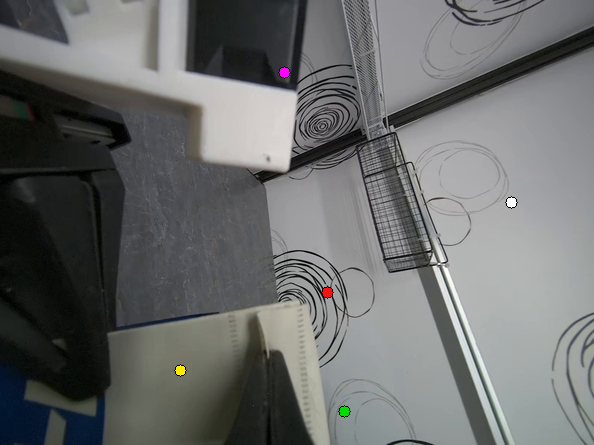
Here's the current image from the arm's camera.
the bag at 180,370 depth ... 9.4 centimetres
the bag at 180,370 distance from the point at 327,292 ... 66.2 centimetres
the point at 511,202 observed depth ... 64.4 centimetres
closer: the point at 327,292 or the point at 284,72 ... The point at 284,72
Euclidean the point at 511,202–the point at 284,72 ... 76.3 centimetres
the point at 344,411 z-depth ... 63.0 centimetres
